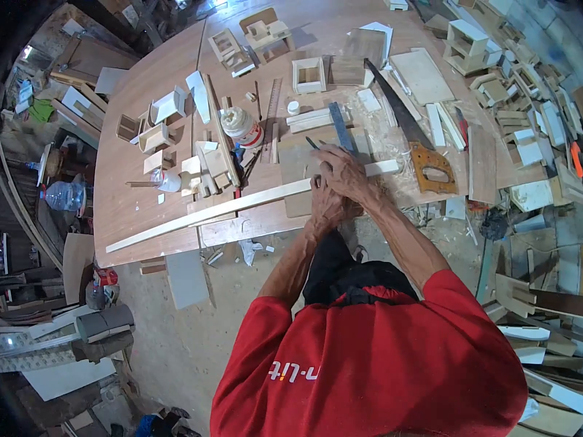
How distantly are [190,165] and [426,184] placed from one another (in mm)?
710

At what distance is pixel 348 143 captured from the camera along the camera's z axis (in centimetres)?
53.1

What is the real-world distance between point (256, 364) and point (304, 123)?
22.59 inches

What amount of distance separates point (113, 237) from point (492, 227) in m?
2.208

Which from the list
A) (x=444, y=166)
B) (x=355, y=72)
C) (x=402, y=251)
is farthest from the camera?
(x=355, y=72)

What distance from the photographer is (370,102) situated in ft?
1.801

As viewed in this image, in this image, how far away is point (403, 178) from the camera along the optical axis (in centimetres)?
52.1

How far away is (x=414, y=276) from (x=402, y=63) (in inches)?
25.48

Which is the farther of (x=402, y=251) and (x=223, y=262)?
(x=223, y=262)

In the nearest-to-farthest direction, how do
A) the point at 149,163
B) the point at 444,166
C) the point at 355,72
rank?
1. the point at 444,166
2. the point at 355,72
3. the point at 149,163

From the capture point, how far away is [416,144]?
1.614 ft

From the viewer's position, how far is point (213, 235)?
63.8 centimetres

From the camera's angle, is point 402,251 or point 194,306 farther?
point 194,306

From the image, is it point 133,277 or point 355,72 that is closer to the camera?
point 355,72

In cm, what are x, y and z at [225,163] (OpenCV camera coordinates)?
(-19.5, -15.9, 62.3)

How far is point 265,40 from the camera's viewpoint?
55.0 cm

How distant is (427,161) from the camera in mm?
484

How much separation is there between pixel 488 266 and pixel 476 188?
3.560 ft

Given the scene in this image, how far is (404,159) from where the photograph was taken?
520 mm

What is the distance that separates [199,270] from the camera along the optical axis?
4.729 feet

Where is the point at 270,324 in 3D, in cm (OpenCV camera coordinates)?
(-3.6, 16.8, 32.6)

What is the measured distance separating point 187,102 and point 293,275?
0.758 m

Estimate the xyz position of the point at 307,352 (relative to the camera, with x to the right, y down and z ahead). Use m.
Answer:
(0.016, 0.160, 0.235)
